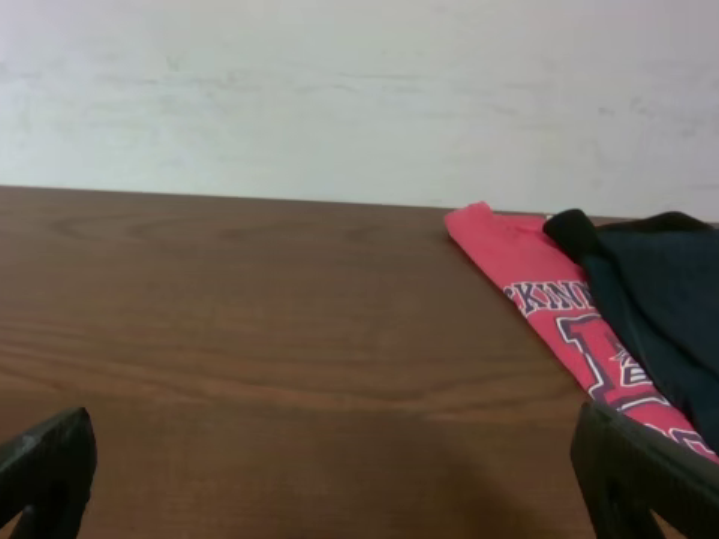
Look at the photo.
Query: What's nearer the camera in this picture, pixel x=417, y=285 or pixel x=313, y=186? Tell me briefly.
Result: Pixel x=417, y=285, I think.
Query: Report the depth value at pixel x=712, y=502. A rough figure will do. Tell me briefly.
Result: 6cm.
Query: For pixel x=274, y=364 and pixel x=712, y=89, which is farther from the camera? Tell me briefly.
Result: The farther one is pixel x=712, y=89.
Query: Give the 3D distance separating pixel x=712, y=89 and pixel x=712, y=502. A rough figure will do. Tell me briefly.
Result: approx 62cm
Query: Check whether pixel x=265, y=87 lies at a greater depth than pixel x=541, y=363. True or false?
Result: true
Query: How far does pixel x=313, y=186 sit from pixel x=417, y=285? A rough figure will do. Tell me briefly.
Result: Roughly 21cm in a straight line.
